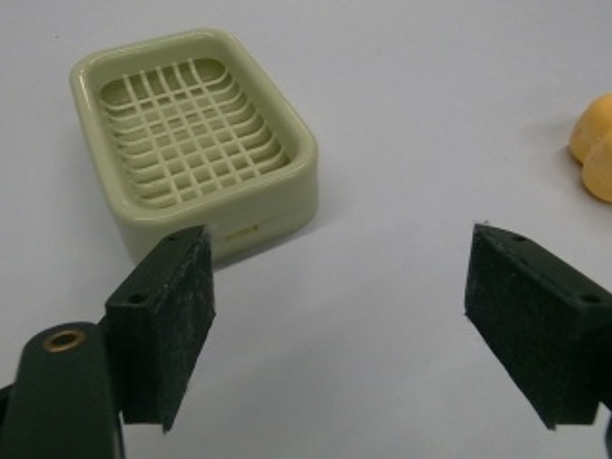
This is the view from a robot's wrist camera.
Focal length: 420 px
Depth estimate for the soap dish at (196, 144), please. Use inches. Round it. That's 7 inches.
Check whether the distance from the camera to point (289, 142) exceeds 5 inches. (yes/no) Yes
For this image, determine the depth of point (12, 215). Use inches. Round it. Maybe 7 inches.
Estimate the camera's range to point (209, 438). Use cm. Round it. Estimated at 13 centimeters.
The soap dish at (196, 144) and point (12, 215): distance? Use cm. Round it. 9 centimeters
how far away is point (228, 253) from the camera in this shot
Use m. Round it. Maybe 0.17 meters.
